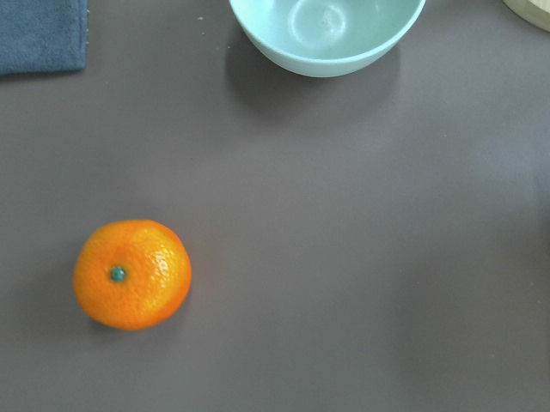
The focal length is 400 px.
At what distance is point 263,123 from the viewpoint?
1.013 feet

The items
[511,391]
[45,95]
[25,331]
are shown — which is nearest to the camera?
[511,391]

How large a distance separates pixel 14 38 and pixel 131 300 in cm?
24.5

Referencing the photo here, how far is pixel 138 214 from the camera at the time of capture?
30.1 cm

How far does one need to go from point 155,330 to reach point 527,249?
0.890 feet

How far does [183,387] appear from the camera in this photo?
27.7 cm

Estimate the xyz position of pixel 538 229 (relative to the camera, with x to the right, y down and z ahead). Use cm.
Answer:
(18.7, 1.8, 28.3)

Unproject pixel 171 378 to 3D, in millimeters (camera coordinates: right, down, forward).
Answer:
(-73, 122, 279)

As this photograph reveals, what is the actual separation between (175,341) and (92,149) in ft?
0.529

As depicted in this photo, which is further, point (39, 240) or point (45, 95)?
point (45, 95)

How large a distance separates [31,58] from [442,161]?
33.0cm

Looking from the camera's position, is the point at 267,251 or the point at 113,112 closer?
the point at 267,251

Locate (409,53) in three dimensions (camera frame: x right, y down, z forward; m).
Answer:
(0.105, -0.119, 0.312)

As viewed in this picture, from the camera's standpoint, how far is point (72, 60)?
1.038 ft

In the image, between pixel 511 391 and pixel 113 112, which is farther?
pixel 113 112

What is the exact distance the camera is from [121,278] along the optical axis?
0.776 ft

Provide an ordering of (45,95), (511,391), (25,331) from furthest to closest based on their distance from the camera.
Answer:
(45,95)
(25,331)
(511,391)

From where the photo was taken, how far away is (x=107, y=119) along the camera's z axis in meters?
0.316

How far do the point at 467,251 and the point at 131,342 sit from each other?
0.815ft

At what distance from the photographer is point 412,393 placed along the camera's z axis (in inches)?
10.58

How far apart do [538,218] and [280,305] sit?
0.641 ft

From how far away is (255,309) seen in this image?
0.932 ft

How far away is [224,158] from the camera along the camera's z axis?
30.5cm
